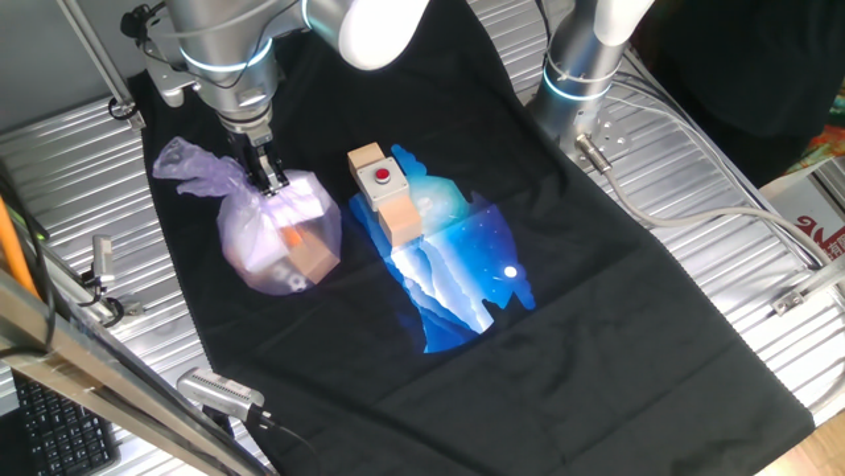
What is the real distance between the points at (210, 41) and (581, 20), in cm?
58.8
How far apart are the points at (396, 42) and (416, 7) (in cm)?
4.1
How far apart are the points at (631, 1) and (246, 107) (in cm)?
57.7
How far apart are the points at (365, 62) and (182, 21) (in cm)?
18.4
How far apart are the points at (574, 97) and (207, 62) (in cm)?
66.2
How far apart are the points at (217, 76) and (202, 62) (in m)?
0.03
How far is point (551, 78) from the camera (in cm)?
108.4
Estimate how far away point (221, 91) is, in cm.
68.8
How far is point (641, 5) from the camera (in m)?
0.92
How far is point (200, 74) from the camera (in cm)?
67.3
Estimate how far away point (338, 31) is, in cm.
60.9
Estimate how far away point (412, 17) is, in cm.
62.8
